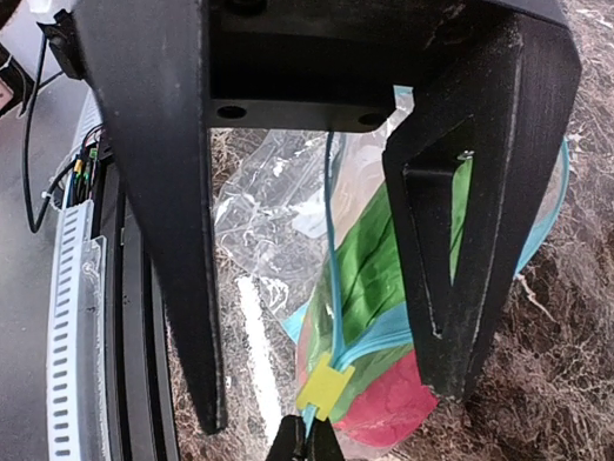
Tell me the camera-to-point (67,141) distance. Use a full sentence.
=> Along the camera's viewing axis, point (67,141) is 433 mm out.
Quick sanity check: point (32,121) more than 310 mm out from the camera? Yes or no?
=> yes
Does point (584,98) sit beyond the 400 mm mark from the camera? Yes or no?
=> no
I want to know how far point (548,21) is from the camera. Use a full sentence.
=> Measured from the camera, point (548,21) is 61 mm away.
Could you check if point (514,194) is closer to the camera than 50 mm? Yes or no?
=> no
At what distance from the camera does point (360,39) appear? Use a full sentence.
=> Point (360,39) is at a depth of 73 mm.
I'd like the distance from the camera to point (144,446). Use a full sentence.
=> The depth of point (144,446) is 228 mm.
